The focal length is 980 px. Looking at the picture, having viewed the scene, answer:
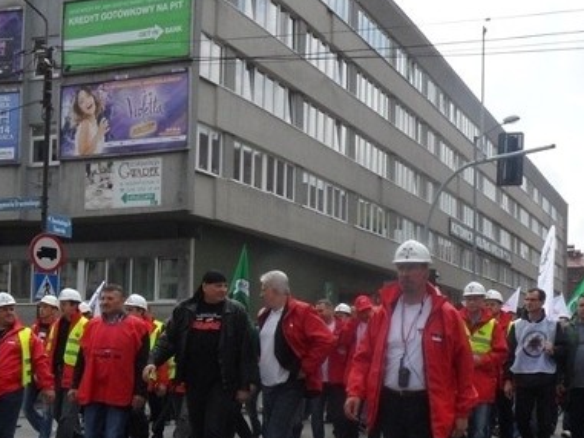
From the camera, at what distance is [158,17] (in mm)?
30689

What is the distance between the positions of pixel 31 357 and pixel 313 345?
343cm

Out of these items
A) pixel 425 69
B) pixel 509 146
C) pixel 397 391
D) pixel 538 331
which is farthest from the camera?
pixel 425 69

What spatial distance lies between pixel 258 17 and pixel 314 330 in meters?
27.5

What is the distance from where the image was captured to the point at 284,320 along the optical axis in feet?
25.6

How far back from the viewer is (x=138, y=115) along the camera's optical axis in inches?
1207

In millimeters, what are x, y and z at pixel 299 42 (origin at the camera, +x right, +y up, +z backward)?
(334, 6534, -37306)

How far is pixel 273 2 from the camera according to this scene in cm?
3528

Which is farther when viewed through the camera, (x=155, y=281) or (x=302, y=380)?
(x=155, y=281)

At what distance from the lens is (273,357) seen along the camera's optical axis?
7.73 metres

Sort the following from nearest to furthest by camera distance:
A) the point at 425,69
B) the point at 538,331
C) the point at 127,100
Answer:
the point at 538,331 < the point at 127,100 < the point at 425,69

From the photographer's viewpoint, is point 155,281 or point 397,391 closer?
point 397,391

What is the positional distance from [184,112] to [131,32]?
340 centimetres

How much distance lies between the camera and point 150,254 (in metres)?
32.1

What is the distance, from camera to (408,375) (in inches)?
214

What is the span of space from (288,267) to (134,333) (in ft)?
91.5

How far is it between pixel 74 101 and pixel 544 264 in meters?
18.0

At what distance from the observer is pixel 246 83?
3301cm

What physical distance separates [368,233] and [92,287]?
13662mm

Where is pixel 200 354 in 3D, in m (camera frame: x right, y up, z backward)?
(-0.73, -1.08, -7.79)

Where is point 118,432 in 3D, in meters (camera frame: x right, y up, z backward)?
(-1.48, -1.84, -8.42)

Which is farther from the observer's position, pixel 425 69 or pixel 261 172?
pixel 425 69

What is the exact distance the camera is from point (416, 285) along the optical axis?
222 inches
